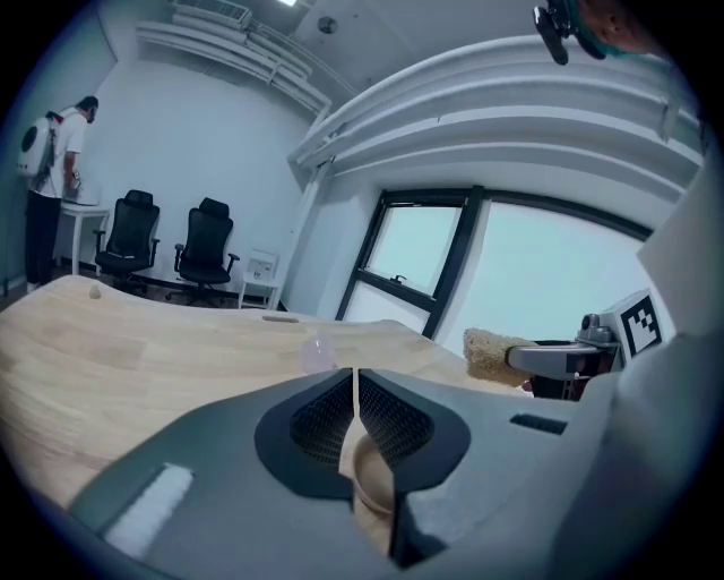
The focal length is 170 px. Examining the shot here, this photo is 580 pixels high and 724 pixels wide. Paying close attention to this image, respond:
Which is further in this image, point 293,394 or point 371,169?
point 371,169

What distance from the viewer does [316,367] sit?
318 mm

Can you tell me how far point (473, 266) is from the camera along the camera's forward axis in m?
1.031

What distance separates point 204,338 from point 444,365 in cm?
72.6

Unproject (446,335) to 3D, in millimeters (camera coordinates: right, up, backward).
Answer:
(607, -355, -1089)

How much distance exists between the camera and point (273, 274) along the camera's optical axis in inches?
82.51

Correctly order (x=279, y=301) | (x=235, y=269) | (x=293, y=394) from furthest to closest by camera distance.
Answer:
(x=279, y=301)
(x=235, y=269)
(x=293, y=394)

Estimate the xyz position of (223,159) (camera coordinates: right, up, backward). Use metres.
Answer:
(-1.583, 1.470, -1.387)

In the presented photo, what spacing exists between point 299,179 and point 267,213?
2.168 ft

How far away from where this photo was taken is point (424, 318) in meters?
1.189

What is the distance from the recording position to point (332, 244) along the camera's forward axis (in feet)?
5.465

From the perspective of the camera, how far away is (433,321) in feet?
3.547

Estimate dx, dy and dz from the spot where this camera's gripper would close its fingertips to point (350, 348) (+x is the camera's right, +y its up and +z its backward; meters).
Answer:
(-0.035, -0.132, -0.371)

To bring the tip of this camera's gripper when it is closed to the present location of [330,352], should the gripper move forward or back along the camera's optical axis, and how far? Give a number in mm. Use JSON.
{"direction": "forward", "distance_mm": 237}

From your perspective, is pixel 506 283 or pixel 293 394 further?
pixel 506 283

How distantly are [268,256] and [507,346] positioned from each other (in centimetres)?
239.8

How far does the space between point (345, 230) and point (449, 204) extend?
36.45 inches

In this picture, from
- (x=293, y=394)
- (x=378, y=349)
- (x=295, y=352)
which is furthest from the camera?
(x=378, y=349)

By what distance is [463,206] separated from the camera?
3.471 feet

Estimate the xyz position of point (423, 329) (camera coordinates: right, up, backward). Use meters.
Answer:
(0.469, -0.320, -1.177)

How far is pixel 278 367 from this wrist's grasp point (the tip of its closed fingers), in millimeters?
273

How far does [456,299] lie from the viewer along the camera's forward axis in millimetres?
1081

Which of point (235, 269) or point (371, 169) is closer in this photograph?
point (371, 169)

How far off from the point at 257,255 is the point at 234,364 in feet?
6.958

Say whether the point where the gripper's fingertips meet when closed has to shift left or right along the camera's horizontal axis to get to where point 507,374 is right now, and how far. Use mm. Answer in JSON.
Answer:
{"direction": "right", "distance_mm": 165}

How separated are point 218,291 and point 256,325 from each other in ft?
6.678

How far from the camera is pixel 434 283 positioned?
3.970 feet
